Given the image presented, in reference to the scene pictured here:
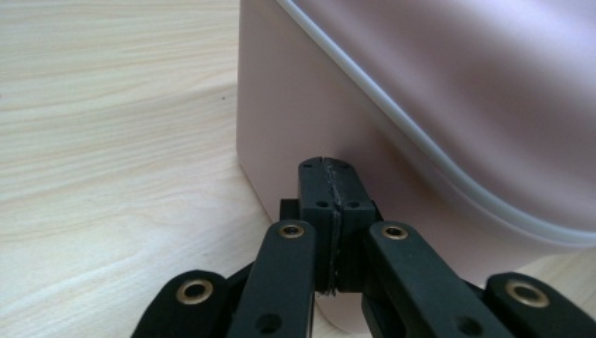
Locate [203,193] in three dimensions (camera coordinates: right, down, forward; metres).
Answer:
(-0.062, 0.016, 0.199)

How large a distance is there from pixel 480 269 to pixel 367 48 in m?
0.067

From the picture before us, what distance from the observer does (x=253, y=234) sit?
7.40 inches

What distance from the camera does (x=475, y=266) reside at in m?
0.082

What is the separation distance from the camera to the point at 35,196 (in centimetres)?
17.7

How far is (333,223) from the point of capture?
8.0 centimetres

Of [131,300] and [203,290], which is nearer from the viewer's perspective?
[203,290]

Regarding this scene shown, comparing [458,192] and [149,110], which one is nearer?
[458,192]

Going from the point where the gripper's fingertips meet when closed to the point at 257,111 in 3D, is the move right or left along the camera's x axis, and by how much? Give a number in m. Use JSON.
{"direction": "left", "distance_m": 0.031}

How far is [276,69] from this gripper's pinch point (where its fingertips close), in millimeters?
54

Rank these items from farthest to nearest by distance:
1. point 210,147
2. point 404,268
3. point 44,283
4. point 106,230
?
1. point 210,147
2. point 106,230
3. point 44,283
4. point 404,268

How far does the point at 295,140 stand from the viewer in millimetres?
135

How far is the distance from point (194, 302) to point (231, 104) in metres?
0.217

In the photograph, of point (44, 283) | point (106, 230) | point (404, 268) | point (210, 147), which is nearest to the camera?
point (404, 268)

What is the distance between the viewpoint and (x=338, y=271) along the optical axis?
0.271 ft

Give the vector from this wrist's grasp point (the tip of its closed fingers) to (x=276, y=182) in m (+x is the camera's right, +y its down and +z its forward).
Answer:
(-0.022, 0.000, 0.061)

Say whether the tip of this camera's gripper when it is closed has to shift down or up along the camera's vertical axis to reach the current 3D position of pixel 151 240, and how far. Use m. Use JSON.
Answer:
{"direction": "down", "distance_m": 0.033}

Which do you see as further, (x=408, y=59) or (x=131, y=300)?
(x=131, y=300)

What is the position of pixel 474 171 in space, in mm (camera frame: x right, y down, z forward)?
(39, 0, 68)

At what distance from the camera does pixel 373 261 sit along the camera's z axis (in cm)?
7.1

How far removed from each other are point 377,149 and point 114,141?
0.641ft

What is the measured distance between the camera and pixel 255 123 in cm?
17.4

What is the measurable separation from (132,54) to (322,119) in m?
0.246

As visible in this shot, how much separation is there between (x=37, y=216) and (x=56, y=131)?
0.067 meters

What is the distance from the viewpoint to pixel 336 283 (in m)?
0.084

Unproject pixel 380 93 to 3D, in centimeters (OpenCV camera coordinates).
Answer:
(2.1, -2.0, 7.9)

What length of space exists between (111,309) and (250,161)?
108 mm
